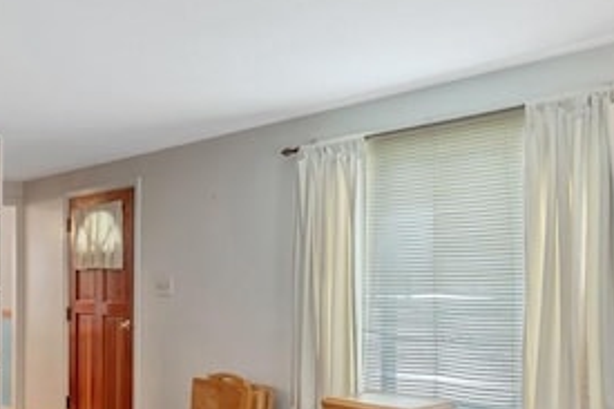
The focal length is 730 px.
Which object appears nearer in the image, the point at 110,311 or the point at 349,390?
the point at 349,390

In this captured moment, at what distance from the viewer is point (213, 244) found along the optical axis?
4853 mm

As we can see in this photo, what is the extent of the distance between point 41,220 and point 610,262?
464 centimetres

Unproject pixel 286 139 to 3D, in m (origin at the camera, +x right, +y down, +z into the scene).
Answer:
(-0.15, -0.38, 4.54)

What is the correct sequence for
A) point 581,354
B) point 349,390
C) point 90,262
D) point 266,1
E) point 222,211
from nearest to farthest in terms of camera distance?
point 266,1 < point 581,354 < point 349,390 < point 222,211 < point 90,262

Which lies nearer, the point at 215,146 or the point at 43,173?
the point at 215,146

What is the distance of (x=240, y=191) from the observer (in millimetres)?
4752

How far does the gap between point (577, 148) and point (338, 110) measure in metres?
1.34

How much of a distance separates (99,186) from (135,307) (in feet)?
3.47

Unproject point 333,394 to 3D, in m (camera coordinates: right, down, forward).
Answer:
(0.14, 1.04, 3.99)

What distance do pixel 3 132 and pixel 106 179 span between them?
1.30 m

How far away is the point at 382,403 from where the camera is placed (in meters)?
3.41

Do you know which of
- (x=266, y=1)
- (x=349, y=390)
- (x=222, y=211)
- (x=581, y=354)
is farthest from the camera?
(x=222, y=211)

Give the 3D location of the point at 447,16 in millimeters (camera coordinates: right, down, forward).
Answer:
(477, -663, 2935)

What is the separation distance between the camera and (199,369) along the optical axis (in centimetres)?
484

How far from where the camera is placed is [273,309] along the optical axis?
448 cm

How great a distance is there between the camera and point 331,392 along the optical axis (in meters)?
4.00

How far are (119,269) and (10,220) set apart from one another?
69.9 inches

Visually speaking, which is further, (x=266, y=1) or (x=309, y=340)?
(x=309, y=340)

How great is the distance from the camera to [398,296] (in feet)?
13.1

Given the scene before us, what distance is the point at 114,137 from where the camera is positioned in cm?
474

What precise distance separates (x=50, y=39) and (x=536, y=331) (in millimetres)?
2376

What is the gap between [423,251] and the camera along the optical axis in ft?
12.9
